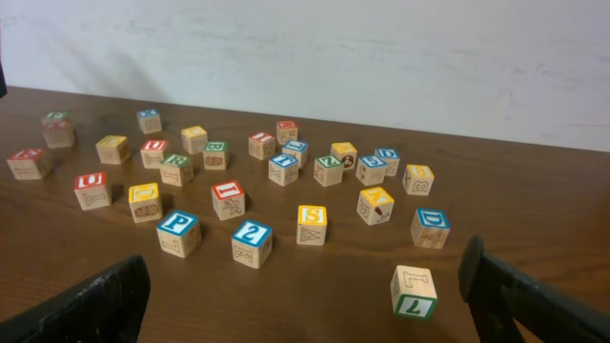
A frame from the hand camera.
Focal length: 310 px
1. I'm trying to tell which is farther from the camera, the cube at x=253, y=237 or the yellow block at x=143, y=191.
yellow block
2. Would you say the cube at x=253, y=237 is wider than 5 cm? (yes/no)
no
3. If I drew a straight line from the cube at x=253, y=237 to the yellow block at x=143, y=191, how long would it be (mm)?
144
